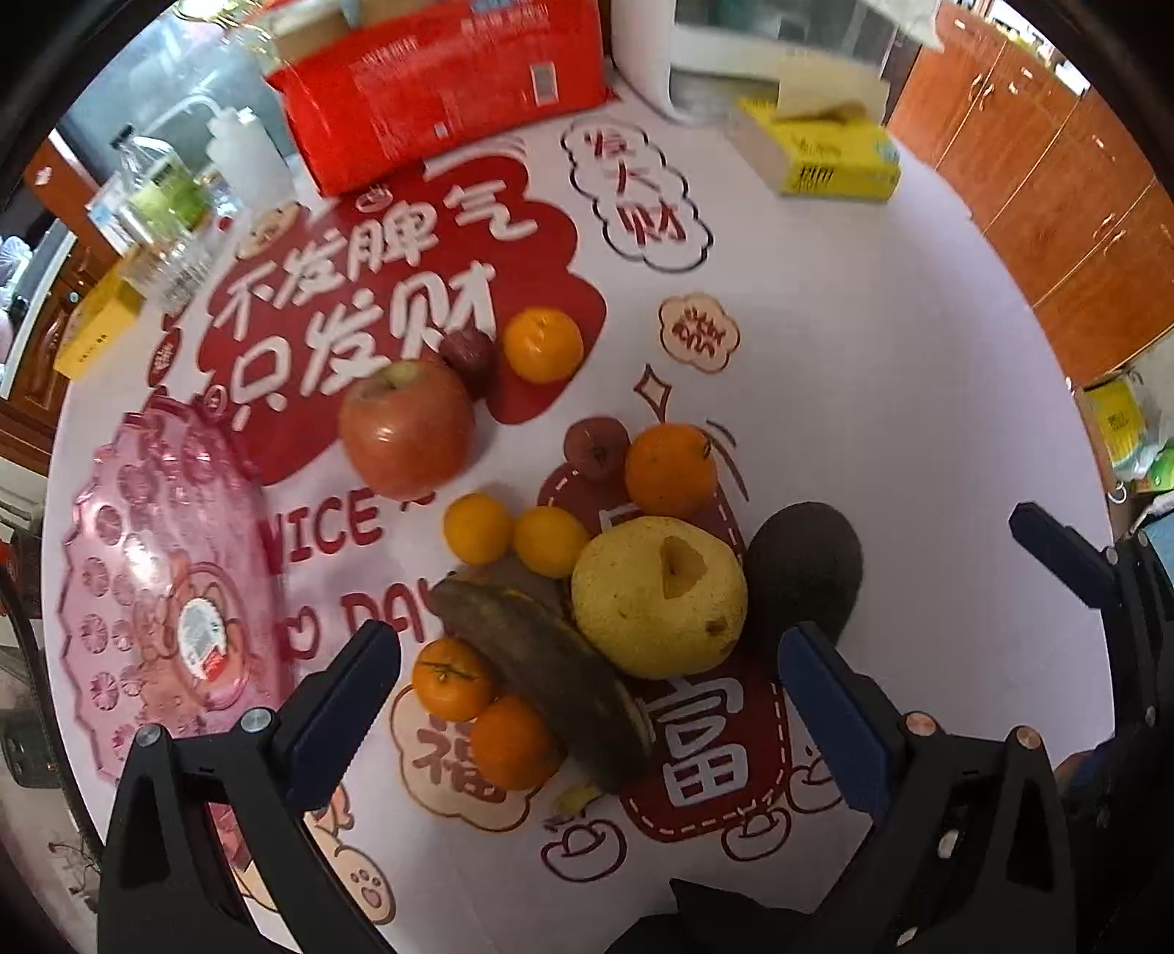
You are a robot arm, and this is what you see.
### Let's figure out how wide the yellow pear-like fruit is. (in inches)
2.7 inches

